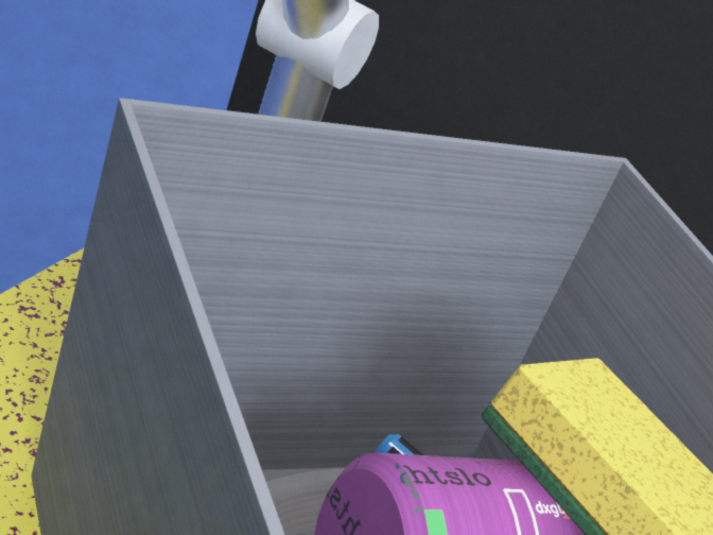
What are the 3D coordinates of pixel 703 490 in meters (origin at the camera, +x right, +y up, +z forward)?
(0.135, -0.087, 0.450)

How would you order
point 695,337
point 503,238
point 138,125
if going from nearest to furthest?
point 138,125 → point 695,337 → point 503,238

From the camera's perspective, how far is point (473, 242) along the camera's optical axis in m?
0.586

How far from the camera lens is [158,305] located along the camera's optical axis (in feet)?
1.350

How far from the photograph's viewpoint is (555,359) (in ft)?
2.060

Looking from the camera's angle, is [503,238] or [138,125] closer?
[138,125]

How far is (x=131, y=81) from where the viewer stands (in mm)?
2451

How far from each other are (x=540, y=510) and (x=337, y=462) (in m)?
0.236

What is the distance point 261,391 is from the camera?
603mm

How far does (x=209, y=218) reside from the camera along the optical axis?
1.713 ft

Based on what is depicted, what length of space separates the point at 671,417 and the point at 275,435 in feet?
0.687

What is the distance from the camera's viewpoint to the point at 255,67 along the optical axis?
84.3cm

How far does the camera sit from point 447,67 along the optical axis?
77.4 centimetres

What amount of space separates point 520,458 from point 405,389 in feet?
0.630

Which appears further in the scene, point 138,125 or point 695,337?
point 695,337

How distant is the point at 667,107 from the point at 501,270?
0.189 m

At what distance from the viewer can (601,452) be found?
430 mm

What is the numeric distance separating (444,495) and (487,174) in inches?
7.57

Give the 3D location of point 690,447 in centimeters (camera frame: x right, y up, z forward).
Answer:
(15.3, -8.2, 53.2)

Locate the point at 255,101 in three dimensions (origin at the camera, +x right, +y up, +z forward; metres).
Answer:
(-0.074, 0.121, 0.854)

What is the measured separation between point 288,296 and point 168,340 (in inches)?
6.73

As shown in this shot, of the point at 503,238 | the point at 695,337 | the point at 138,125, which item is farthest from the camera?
the point at 503,238
